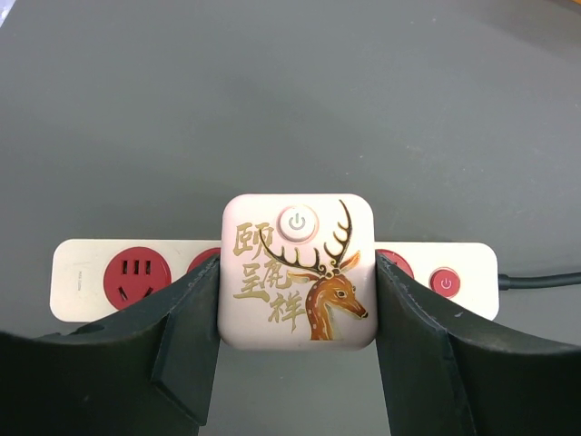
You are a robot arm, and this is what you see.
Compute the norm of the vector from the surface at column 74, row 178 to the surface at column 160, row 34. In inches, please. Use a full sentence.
Measured in 3D, the distance from the surface at column 74, row 178 to the surface at column 160, row 34 is 4.3 in.

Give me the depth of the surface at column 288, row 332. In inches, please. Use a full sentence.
The range from the camera to the surface at column 288, row 332 is 4.8 in.

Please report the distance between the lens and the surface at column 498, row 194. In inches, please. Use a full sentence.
The distance from the camera to the surface at column 498, row 194 is 9.0 in.

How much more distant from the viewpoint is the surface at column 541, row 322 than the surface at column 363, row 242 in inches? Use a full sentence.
Seen from the camera, the surface at column 541, row 322 lies further off than the surface at column 363, row 242 by about 3.7 in.

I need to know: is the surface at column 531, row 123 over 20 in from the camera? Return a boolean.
False

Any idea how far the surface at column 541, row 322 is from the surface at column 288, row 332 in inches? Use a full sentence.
In the real scene, the surface at column 541, row 322 and the surface at column 288, row 332 are separated by 7.4 in, point to point.

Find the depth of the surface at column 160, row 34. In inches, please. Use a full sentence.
The camera sees the surface at column 160, row 34 at a depth of 9.2 in.

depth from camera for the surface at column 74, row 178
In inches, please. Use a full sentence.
The surface at column 74, row 178 lies at roughly 8.8 in from the camera.

